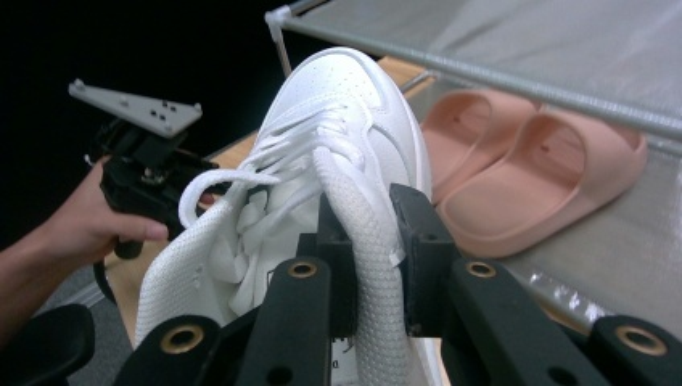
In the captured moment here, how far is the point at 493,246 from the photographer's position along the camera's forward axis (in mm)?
313

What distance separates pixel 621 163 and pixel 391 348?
369 millimetres

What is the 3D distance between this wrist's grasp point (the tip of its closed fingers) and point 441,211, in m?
0.248

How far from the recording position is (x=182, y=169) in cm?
31.8

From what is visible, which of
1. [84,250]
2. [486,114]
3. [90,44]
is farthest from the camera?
[90,44]

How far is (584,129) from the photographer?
1.064 ft

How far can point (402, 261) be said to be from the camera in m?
0.084

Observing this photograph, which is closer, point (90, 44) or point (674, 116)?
point (674, 116)

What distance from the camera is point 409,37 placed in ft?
0.915

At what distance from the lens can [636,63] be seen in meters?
0.204

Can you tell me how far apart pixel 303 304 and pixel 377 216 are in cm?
3.3

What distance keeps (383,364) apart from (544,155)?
0.385 metres

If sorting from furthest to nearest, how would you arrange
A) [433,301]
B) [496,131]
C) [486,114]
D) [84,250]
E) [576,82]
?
1. [486,114]
2. [496,131]
3. [84,250]
4. [576,82]
5. [433,301]

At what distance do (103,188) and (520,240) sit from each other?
0.354 meters

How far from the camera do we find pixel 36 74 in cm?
77.5

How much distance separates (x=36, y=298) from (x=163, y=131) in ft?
0.697

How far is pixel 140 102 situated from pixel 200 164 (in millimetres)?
85

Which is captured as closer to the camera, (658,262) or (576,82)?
(576,82)

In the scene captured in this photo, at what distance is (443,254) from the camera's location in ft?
0.255

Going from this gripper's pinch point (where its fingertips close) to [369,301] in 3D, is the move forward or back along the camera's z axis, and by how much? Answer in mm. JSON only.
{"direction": "back", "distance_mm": 31}

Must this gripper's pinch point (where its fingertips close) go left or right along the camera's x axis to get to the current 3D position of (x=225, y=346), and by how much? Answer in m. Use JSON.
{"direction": "left", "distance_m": 0.029}

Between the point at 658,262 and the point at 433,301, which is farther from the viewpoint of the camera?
the point at 658,262

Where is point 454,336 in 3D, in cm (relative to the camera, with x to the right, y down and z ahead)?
(2.4, 3.0, 7.2)

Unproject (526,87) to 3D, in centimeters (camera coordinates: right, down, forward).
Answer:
(11.1, -6.3, 20.5)

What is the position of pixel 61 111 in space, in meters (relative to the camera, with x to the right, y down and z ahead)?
(-0.669, -0.197, 0.834)

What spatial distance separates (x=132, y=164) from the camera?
280 millimetres

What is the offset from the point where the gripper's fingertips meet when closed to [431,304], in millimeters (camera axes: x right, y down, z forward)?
(12, 17, -34)
